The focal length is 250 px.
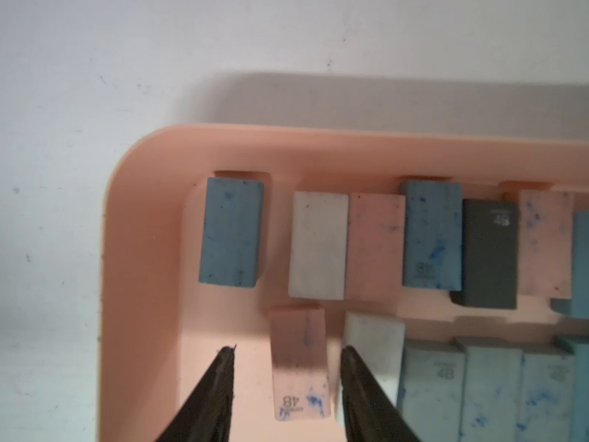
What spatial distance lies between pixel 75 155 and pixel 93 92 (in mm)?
30

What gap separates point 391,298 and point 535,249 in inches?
2.61

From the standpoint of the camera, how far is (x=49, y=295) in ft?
0.385

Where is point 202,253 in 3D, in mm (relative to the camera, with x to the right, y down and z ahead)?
(-41, 13, 109)

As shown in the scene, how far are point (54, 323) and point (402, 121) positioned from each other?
0.632 ft

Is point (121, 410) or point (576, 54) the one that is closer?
point (121, 410)

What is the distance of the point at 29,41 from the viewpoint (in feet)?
0.381

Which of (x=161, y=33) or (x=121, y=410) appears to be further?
(x=161, y=33)

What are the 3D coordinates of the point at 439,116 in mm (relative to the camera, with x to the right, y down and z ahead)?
(70, -47, 122)

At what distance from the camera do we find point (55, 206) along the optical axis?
0.384ft

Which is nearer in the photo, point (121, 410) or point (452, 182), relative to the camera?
point (121, 410)

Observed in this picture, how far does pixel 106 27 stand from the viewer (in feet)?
0.385

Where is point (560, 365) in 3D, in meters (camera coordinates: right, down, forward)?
(0.115, 0.059, 0.111)

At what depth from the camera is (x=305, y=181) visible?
0.116 m

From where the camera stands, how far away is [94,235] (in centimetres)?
11.8

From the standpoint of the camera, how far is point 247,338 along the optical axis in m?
0.118

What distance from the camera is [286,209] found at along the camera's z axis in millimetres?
118

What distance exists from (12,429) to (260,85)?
197mm

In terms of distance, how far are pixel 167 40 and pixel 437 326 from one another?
0.183 m

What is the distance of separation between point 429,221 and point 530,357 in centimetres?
7.0

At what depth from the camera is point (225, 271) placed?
0.358ft
